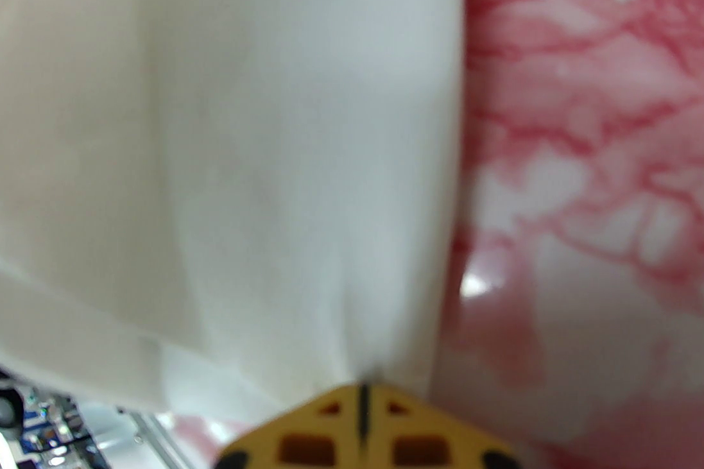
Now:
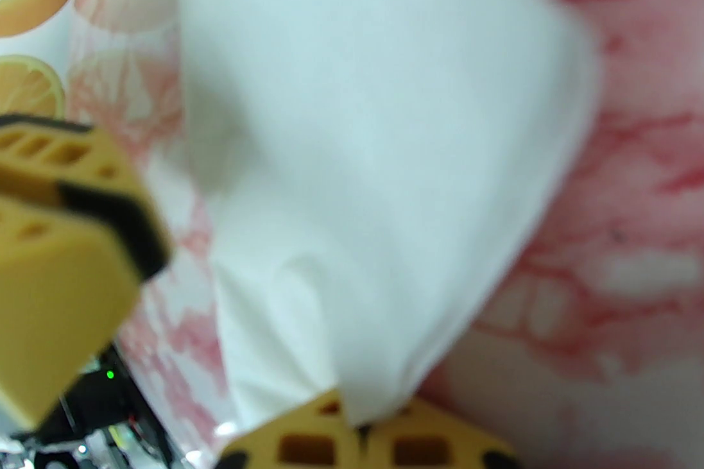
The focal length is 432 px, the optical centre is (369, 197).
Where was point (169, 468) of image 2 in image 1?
[121, 410]
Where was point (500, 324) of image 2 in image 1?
[609, 246]
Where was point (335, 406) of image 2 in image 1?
on the gripper
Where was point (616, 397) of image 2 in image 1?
out of view
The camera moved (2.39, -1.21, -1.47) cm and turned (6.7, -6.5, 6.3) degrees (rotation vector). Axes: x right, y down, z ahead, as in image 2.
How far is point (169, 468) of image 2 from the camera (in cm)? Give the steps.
In image 1: (121, 410)
Lens distortion: too large to triangulate
Estimated depth ≈ 30.1 cm
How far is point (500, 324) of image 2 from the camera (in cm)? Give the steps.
In image 1: (609, 246)
Lens distortion: too large to triangulate
Estimated depth ≈ 7.0 cm
